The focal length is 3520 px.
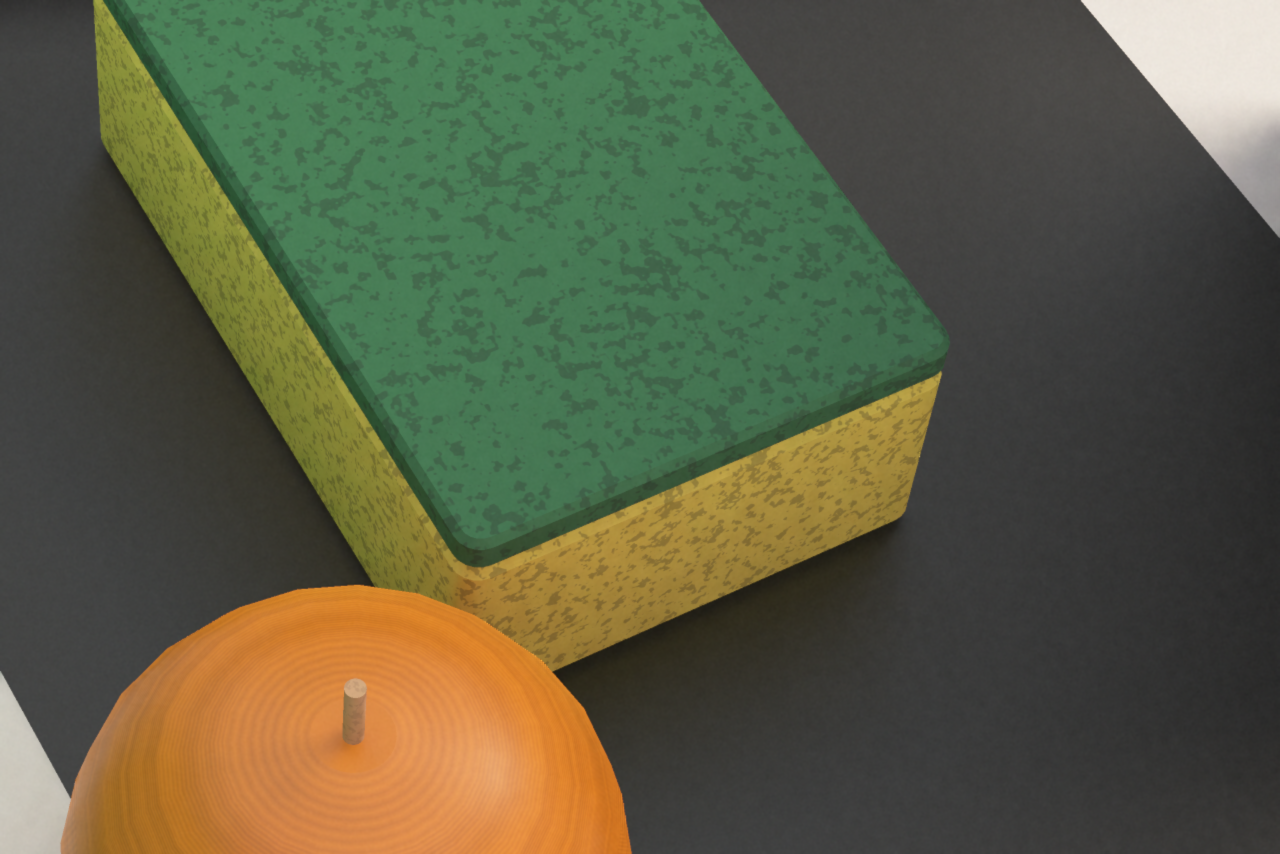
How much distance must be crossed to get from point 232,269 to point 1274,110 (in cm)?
17.0

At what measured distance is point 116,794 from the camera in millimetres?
401

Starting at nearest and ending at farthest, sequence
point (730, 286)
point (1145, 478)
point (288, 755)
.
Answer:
point (288, 755) → point (730, 286) → point (1145, 478)

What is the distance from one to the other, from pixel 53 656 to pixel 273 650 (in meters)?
0.076

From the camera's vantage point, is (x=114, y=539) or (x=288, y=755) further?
(x=114, y=539)

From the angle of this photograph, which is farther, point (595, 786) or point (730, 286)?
point (730, 286)

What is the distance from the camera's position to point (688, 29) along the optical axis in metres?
0.491

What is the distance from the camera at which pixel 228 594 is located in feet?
1.570

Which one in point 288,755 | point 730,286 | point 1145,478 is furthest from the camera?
point 1145,478

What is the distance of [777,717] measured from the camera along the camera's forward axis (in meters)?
0.475

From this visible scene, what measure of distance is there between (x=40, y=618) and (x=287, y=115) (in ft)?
0.248

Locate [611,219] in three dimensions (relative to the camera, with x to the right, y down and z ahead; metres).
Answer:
(-0.004, -0.028, 0.470)

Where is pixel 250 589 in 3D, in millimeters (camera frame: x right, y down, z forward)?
(-53, 22, 479)

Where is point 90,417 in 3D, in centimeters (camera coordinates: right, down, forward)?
(-7.7, -0.1, 49.3)

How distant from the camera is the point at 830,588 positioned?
1.600 ft

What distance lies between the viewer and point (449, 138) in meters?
0.476

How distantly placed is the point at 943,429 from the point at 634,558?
65mm

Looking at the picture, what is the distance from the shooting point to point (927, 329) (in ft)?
1.521

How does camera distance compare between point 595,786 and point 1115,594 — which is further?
point 1115,594

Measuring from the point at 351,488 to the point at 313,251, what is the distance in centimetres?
3.3

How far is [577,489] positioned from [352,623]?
47 mm

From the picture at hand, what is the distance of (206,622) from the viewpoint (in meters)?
0.476

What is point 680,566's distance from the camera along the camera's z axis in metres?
0.469
